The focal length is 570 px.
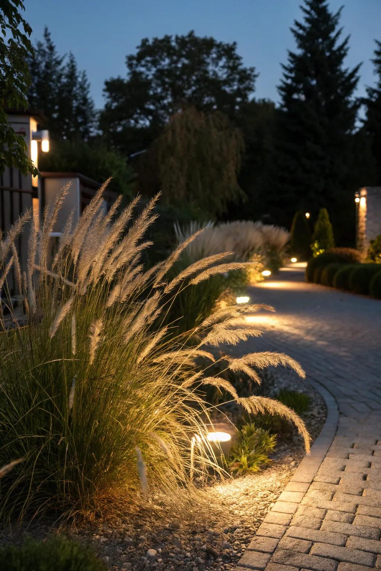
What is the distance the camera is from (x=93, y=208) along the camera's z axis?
2787 mm

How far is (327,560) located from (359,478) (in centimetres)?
97

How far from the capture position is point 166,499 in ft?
9.30

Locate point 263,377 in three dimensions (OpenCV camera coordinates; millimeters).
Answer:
(643, 810, 4996)

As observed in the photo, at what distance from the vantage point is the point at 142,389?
276cm

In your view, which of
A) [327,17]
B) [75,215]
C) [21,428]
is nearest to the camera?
[21,428]

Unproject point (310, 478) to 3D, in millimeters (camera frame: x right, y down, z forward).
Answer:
(674, 1084, 3195)

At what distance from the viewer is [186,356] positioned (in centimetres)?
367

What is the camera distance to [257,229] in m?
19.6

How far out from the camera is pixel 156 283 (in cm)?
287

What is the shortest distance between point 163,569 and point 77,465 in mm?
566

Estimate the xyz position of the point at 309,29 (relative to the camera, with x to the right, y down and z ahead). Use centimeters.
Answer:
(658, -1424, 3167)

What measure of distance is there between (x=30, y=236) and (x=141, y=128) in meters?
31.7

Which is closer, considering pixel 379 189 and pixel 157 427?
pixel 157 427

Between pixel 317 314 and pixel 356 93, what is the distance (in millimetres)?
27226

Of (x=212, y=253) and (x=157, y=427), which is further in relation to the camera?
(x=212, y=253)

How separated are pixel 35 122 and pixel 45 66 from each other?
2509cm

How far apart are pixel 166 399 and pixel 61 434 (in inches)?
24.2

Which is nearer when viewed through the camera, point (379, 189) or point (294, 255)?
point (379, 189)

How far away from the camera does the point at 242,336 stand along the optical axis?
2770 mm

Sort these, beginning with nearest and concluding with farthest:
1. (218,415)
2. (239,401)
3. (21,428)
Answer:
1. (21,428)
2. (239,401)
3. (218,415)

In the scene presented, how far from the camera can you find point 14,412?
2578mm

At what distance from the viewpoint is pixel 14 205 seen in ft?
29.1
